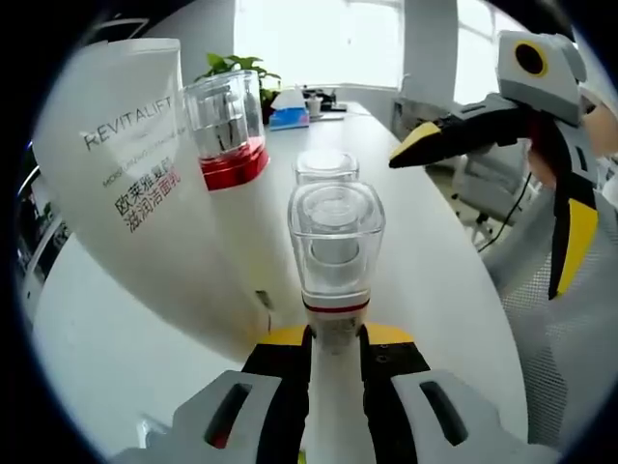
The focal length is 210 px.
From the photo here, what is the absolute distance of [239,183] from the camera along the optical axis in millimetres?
78

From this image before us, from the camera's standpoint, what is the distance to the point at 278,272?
121 mm

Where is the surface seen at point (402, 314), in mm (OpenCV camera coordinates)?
(61, 64, 157)

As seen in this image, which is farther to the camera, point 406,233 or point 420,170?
point 420,170

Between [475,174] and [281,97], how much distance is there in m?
1.36

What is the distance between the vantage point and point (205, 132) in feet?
0.21

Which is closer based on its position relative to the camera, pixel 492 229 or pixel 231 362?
pixel 231 362

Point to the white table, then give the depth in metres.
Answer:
(425,262), 0.197 metres

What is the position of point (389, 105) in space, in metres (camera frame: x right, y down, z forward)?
(0.621, -1.373, 1.729)

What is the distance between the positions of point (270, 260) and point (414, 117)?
2020 mm

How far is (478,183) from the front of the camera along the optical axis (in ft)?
3.69

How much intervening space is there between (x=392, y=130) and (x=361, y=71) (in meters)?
0.71

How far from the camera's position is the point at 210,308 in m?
0.06

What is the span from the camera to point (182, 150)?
45 millimetres

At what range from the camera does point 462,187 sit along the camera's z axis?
1067 millimetres

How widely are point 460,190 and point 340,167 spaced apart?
1299mm

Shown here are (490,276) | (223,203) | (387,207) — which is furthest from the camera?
(387,207)

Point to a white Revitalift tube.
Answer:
(130, 170)

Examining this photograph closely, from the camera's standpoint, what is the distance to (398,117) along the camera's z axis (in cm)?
167.7

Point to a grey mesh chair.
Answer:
(565,337)

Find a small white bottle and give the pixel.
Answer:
[336, 246]

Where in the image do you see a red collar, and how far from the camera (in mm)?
(235, 168), 75 mm
